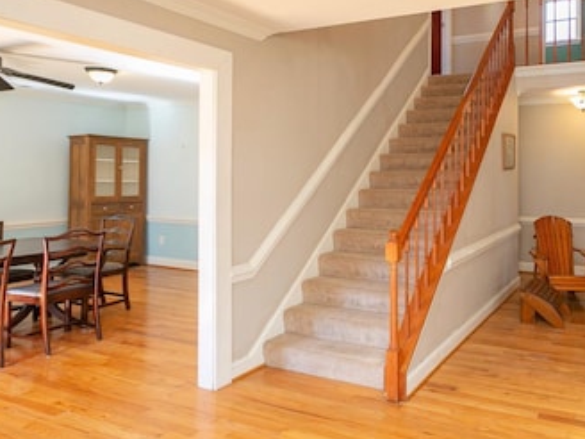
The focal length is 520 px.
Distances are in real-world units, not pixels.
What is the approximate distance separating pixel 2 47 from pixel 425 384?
4373 mm

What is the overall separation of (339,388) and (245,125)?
184 cm

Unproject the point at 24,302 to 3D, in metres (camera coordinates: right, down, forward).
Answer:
(-2.00, 0.61, 4.65)

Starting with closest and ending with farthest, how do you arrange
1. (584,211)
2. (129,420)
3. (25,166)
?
(129,420)
(584,211)
(25,166)

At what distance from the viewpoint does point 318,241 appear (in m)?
4.42

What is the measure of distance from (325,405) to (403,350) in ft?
1.84

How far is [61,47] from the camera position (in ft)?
15.4

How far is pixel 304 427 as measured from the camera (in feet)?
9.82

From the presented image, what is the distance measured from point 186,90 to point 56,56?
6.18 feet

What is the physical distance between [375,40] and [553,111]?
8.94 feet

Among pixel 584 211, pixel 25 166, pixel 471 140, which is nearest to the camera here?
pixel 471 140

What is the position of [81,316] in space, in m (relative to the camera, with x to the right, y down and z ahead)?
(-1.84, 0.86, 5.38)

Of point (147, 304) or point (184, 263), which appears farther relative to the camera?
point (184, 263)

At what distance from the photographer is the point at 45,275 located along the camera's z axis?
4.47m

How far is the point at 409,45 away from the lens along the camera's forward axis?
223 inches

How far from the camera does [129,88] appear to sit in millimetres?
6863

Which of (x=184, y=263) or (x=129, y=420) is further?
(x=184, y=263)

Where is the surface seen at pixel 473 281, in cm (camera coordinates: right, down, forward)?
(158, 54, 433)

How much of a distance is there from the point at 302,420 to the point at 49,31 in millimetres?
2375

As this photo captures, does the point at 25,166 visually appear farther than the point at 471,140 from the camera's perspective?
Yes

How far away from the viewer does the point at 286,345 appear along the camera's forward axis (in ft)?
12.6

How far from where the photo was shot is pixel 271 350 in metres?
3.89

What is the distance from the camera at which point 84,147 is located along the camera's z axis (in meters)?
7.64
